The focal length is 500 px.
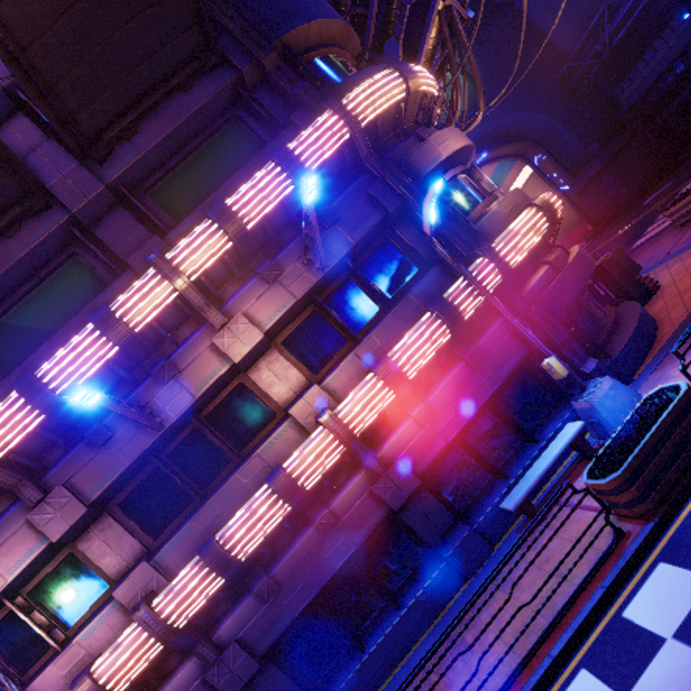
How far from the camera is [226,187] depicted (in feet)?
39.5

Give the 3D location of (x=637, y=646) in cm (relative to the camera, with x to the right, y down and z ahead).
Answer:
(363, 374, 554)

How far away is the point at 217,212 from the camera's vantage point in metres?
10.9

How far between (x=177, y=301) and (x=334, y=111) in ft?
17.7

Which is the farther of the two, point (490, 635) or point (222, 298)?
point (222, 298)

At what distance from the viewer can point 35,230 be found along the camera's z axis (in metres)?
11.5

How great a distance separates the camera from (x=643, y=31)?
33.7 metres

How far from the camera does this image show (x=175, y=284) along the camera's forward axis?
1054 centimetres

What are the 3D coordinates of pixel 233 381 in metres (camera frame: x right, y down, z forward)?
(-2.52, 0.87, 11.57)

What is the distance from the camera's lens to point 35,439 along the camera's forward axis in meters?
10.2

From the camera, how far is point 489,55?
3956 centimetres

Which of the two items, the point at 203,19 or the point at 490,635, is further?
the point at 203,19

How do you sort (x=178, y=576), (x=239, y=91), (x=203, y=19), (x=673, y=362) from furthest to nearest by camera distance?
(x=239, y=91) > (x=203, y=19) > (x=673, y=362) > (x=178, y=576)

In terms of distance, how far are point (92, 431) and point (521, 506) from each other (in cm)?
892

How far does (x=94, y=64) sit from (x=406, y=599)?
12555 mm

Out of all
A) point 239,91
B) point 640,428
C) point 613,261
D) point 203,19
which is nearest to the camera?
point 640,428

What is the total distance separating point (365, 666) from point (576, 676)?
527cm

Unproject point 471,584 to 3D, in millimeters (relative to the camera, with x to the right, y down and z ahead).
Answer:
(2715, 5131, 10004)

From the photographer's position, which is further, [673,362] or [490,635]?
[673,362]

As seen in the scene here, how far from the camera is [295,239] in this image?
11.9 metres

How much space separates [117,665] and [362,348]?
25.6 ft

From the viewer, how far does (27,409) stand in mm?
9831

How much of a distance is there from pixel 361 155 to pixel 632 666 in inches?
434
